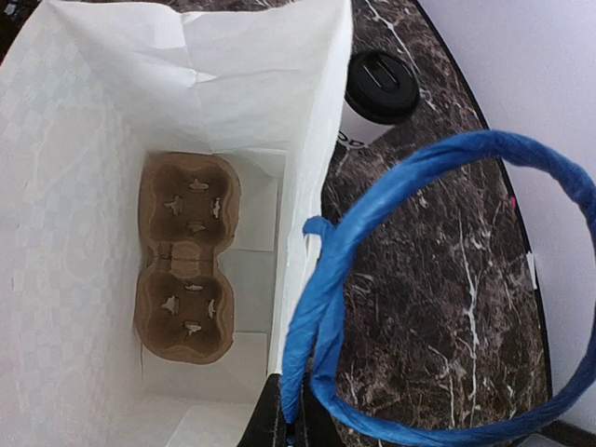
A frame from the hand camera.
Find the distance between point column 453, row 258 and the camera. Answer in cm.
39.6 centimeters
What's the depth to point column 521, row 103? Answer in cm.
37.3 centimeters
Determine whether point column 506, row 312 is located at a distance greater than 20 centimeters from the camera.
yes
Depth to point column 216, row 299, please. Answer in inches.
12.3 inches
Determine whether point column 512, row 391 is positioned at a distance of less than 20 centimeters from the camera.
no
